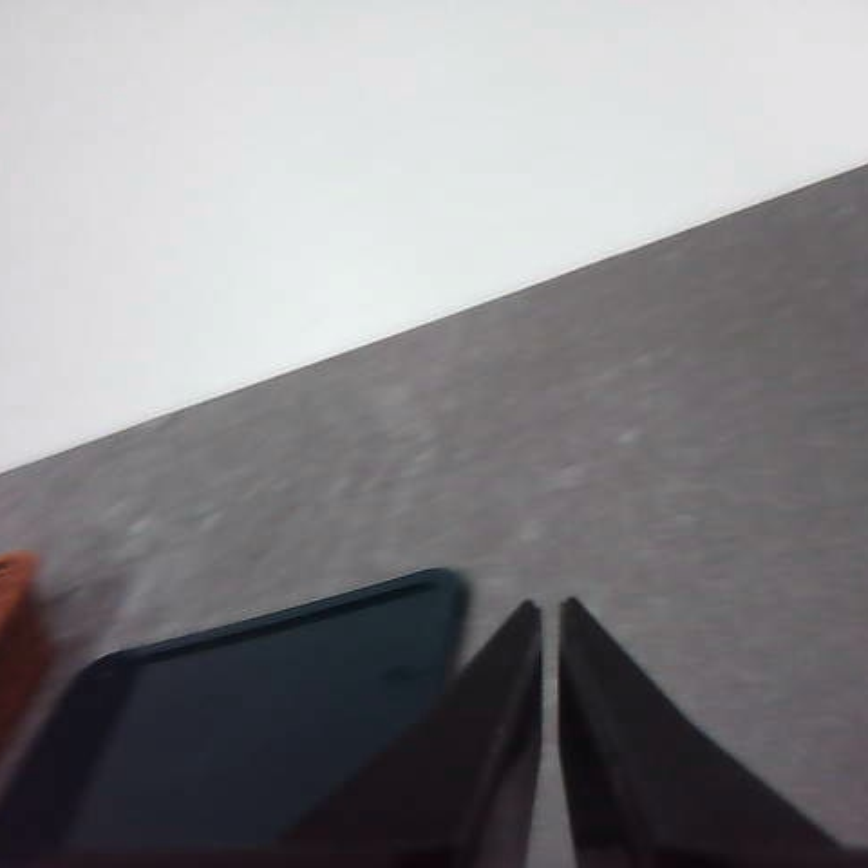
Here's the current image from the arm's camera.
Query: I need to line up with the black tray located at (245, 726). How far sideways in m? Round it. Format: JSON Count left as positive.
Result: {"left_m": 0.15}
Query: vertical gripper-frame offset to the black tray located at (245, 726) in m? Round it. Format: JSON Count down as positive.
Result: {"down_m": 0.22}
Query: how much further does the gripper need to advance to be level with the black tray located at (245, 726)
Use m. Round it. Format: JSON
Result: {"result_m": 0.23}
